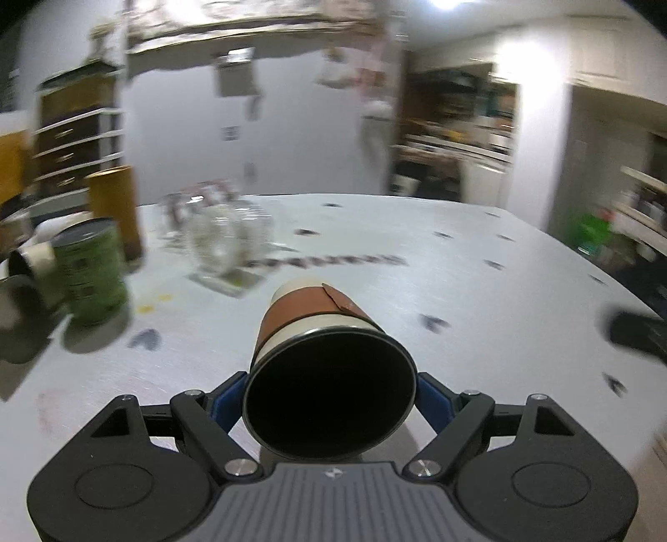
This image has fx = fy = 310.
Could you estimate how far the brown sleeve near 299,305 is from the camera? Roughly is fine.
Around 15 cm.
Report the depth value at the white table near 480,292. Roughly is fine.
Around 33 cm.
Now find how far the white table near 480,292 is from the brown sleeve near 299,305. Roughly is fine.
Around 26 cm.
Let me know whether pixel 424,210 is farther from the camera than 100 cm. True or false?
False.
